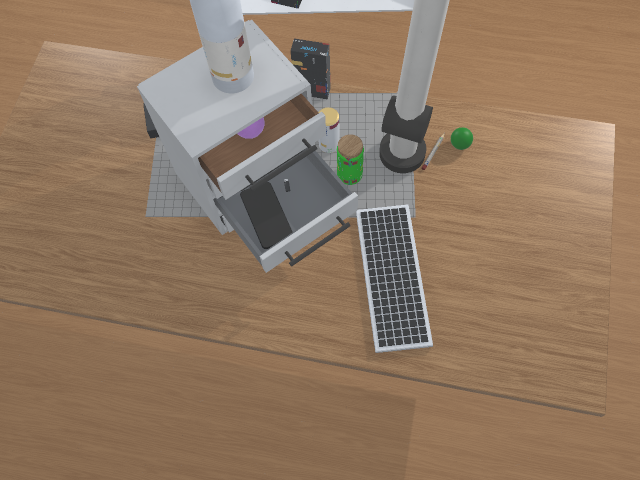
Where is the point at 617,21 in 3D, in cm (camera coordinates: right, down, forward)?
(126.0, -92.5, 291.4)

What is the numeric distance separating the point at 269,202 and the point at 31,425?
130.9 cm

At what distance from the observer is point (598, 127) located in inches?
69.99

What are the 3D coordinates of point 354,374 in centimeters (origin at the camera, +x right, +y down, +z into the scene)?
(11.7, 45.6, 233.4)

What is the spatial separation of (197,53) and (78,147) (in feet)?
1.741

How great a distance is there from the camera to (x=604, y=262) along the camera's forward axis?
162.5cm

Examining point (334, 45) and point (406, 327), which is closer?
point (406, 327)

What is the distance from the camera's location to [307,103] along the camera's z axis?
1.430 m

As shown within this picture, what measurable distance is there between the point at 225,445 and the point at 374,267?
0.980 m

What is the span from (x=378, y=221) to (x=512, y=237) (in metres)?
0.325

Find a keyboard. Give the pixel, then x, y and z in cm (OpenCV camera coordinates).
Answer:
(393, 279), at (17.2, 9.2, 160.9)

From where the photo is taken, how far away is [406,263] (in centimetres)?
162.1

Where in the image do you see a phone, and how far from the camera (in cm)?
(266, 215), 158.1 cm

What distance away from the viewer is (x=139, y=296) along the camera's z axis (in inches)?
64.09

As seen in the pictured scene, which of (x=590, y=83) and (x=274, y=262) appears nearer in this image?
(x=274, y=262)

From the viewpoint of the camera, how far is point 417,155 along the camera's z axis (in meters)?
1.720

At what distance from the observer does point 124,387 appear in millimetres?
2341

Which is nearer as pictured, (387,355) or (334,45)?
(387,355)

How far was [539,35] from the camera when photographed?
114.05 inches
